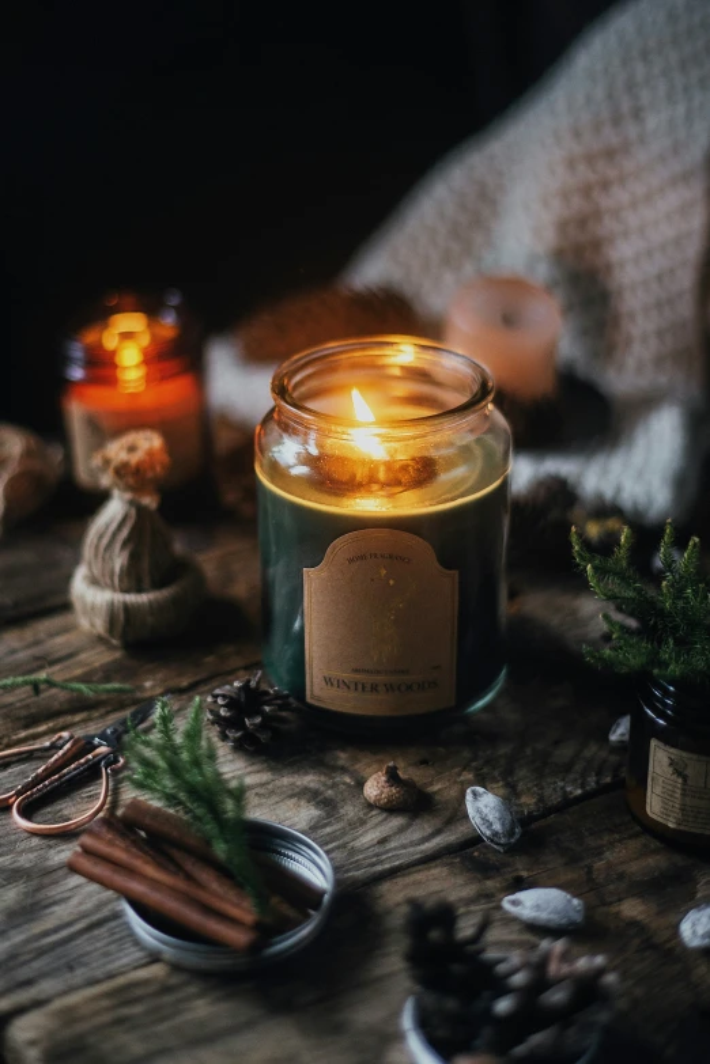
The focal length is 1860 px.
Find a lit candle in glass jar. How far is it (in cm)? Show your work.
Pixel: (384, 530)
Edges: (378, 337), (389, 723)
Span in the image = √((389 - 378)² + (723 - 337)²) = 386 px
Actual span ≈ 14.2 cm
Depth = focal length × actual span / span in the image = 1860 × 14.2 / 386 = 68.4 cm
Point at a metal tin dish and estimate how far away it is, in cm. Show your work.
Pixel: (280, 945)
Edges: (161, 958), (329, 860)
Span in the image = √((329 - 161)² + (958 - 860)²) = 194 px
Actual span ≈ 6.4 cm
Depth = focal length × actual span / span in the image = 1860 × 6.4 / 194 = 61.4 cm
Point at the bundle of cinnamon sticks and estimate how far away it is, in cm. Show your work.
Pixel: (189, 877)
Edges: (80, 836), (301, 920)
Span in the image = √((301 - 80)² + (920 - 836)²) = 236 px
Actual span ≈ 7.9 cm
Depth = focal length × actual span / span in the image = 1860 × 7.9 / 236 = 62.3 cm
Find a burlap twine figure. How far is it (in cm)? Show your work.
Pixel: (133, 552)
Edges: (131, 432), (136, 642)
Span in the image = √((136 - 131)² + (642 - 432)²) = 210 px
Actual span ≈ 8.6 cm
Depth = focal length × actual span / span in the image = 1860 × 8.6 / 210 = 76.2 cm
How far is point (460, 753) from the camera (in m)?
0.702
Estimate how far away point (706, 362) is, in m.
0.906
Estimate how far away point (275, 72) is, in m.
0.985
